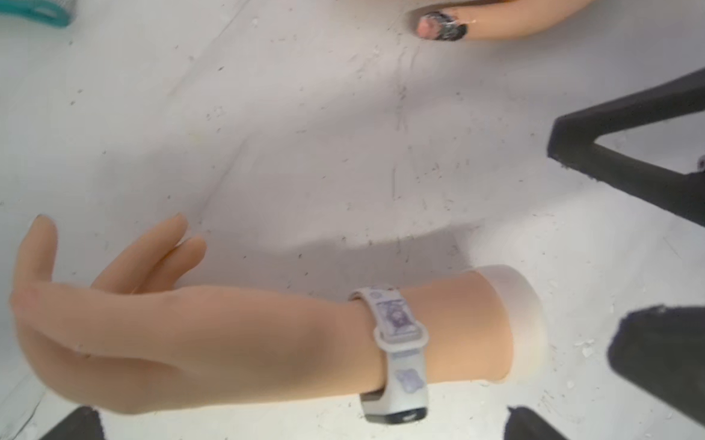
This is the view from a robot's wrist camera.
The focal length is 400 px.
Ranking the surface at x=83, y=18 and the surface at x=107, y=358 by depth, the farther comes out as the surface at x=83, y=18.
The surface at x=38, y=101 lies at roughly 20.1 centimeters from the camera.
Along the optical axis, the surface at x=305, y=272 is offset behind the surface at x=683, y=211 by 4.0 centimeters.
The 3D distance between the surface at x=83, y=18 and the surface at x=180, y=125 comes to 8.2 centimeters.
Between the surface at x=234, y=323 and the surface at x=180, y=125, the one that comes first in depth is the surface at x=234, y=323.
